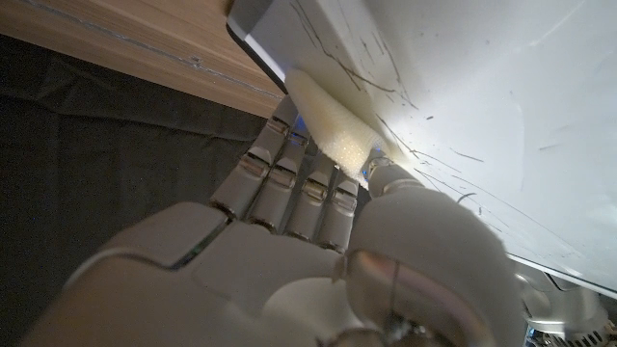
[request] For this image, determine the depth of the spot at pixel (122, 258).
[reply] Roughly 5.3 cm.
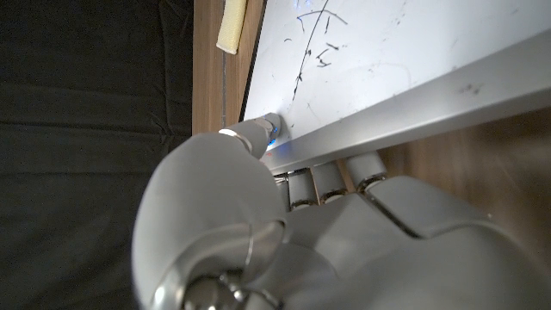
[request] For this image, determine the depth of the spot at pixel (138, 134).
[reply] Roughly 56.2 cm.
